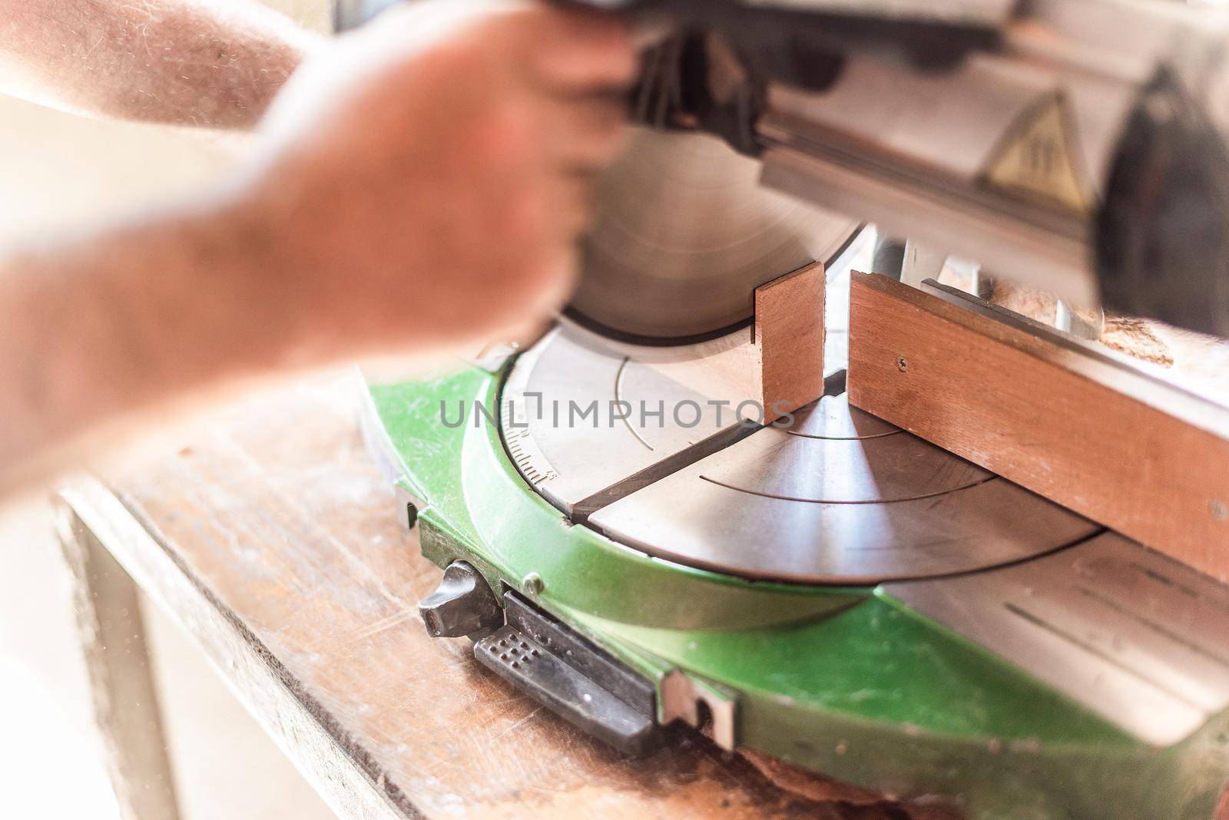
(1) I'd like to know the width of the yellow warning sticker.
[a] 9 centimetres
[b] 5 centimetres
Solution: [b] 5 centimetres
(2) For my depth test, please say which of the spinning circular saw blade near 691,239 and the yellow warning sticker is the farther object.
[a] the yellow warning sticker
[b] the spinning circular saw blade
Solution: [b] the spinning circular saw blade
